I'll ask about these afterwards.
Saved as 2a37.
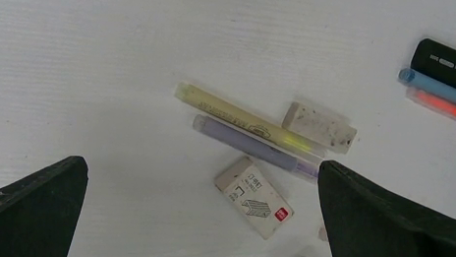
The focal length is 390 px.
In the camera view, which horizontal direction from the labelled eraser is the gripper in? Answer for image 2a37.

left

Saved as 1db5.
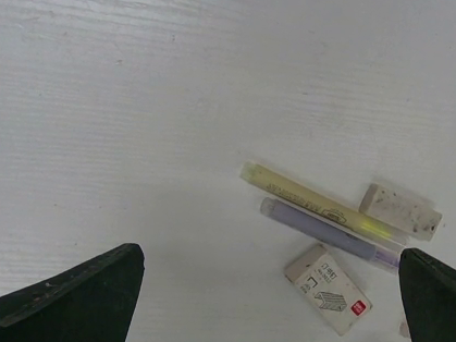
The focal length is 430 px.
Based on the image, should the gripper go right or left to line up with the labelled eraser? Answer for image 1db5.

right

